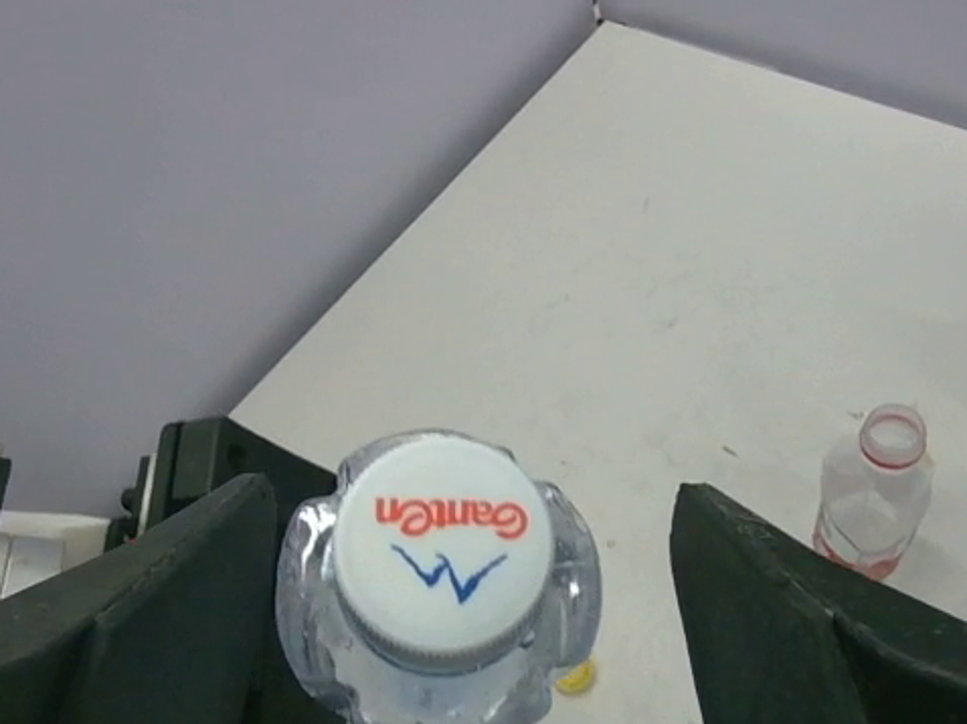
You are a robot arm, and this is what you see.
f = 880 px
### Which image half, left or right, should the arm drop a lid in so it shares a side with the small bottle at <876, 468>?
Right.

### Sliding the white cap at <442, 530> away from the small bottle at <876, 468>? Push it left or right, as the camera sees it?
Left.

